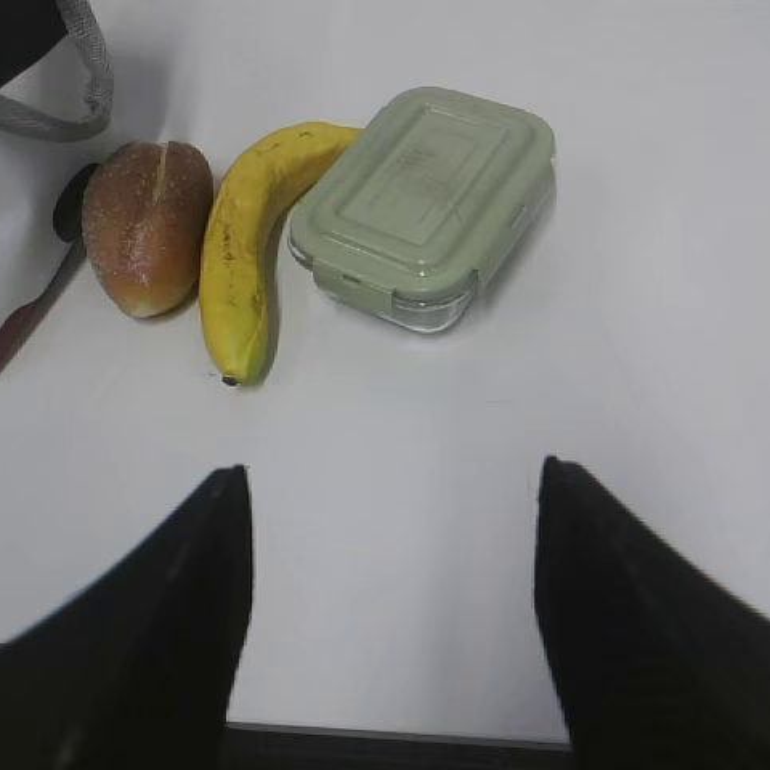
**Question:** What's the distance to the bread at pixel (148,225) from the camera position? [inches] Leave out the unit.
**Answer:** 16.2

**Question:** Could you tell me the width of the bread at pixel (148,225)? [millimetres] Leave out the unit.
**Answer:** 62

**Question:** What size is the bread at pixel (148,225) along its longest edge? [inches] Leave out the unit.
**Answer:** 3.8

